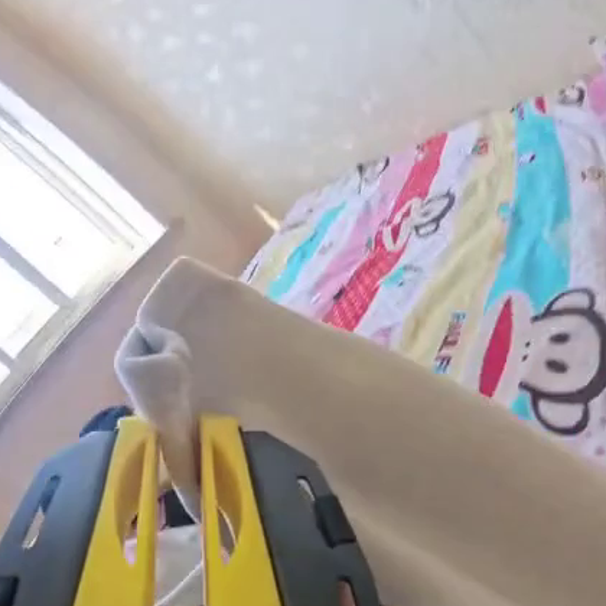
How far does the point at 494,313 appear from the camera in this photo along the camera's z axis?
1.848 ft

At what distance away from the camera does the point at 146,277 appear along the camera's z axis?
1830 mm

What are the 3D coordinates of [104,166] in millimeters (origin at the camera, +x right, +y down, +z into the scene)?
(-897, -717, 1819)

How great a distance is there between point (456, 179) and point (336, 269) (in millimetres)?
380

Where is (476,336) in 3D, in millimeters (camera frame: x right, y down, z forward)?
(236, 33, 547)

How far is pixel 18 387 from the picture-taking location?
1.41 meters

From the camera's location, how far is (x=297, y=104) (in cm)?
154.6

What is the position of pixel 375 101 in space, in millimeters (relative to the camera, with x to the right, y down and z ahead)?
(282, -700, 1401)

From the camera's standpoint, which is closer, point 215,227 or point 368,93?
point 368,93

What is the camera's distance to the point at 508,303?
0.56 meters

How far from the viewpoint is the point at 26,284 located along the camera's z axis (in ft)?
5.34

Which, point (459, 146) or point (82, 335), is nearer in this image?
point (459, 146)

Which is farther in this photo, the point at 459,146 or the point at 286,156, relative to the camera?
the point at 286,156

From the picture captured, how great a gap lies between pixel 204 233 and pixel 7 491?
5.104ft

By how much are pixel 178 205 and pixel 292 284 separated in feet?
3.72

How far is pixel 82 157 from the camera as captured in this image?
70.11 inches

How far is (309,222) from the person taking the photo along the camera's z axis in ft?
4.87

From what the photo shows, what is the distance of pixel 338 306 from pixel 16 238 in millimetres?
1665

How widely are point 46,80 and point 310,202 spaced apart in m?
1.48

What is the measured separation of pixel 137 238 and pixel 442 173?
4.861 ft

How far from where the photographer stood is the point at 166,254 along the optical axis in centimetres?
191.3
